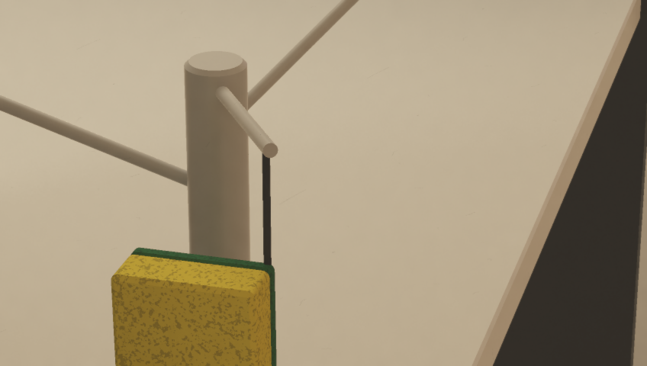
depth to the spot at pixel (x=211, y=98):
97.0 centimetres.
measured depth of the spot at pixel (x=184, y=365):
91.0 centimetres.
distance camera to the spot at pixel (x=468, y=120):
157.9 centimetres.
the spot at pixel (x=185, y=77) to the spot at pixel (x=211, y=98) dist:
1.7 centimetres.
depth of the spot at pixel (x=565, y=200):
193.4 centimetres.
lens-to-spot at pixel (x=164, y=290) distance:
89.8 centimetres.
depth of the spot at pixel (x=618, y=79):
187.6 centimetres.
the spot at pixel (x=185, y=77) camera depth:
97.7 centimetres.
